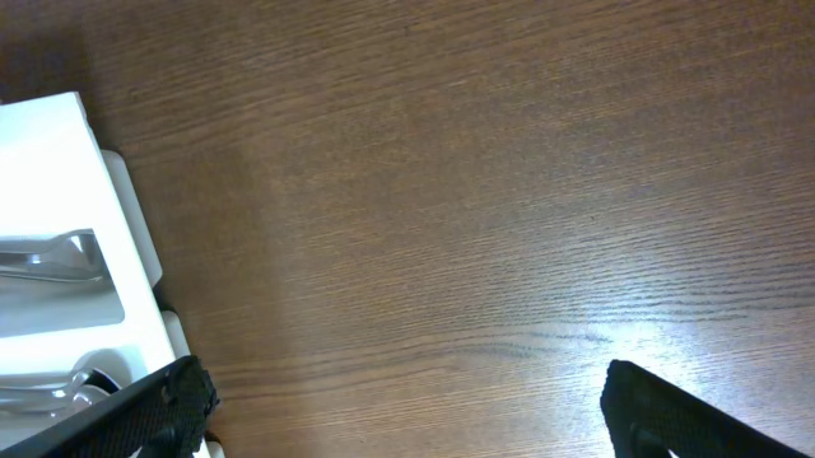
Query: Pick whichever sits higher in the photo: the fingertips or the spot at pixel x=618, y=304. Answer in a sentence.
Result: The spot at pixel x=618, y=304 is higher in the photo.
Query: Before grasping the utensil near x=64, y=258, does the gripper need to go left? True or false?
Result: True.
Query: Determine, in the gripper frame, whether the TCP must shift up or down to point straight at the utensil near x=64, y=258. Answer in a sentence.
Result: Shift down.
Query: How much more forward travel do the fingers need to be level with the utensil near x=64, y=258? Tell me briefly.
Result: 15.3 cm.
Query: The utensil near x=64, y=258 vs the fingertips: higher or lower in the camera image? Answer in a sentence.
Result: In the camera image, the utensil near x=64, y=258 appears higher than the fingertips.
